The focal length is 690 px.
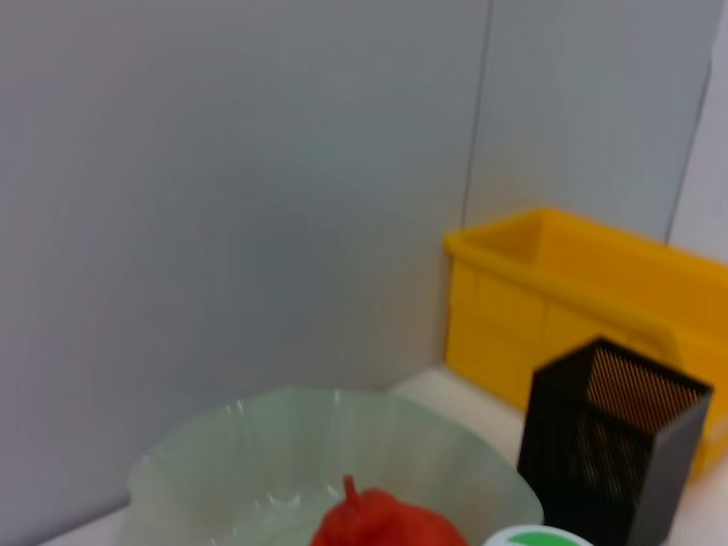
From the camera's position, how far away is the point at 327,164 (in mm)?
450

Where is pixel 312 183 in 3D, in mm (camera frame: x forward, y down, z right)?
(447, -60, -29)

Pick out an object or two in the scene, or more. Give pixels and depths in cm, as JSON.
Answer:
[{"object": "plate", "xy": [226, 444], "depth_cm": 41.9}, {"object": "pen holder", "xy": [609, 455], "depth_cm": 36.0}, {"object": "bin", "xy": [569, 284], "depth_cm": 48.1}]

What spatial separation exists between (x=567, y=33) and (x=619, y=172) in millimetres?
202

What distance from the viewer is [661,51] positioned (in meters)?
0.689

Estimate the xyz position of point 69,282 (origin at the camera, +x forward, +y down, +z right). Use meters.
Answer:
(0.363, 0.003, -0.149)

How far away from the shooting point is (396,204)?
1.666 ft

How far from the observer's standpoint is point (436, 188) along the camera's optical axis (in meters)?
0.531

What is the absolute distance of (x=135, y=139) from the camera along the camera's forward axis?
35.9 centimetres

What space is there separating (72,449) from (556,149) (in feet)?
1.516

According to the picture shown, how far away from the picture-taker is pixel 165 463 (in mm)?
392

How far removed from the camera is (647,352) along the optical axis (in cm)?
44.7

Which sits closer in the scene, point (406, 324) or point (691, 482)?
point (691, 482)

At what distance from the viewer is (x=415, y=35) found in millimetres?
462

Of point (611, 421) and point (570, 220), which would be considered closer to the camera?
point (611, 421)

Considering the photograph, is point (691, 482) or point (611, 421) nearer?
point (611, 421)

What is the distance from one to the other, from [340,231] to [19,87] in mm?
223

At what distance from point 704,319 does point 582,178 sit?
7.48 inches
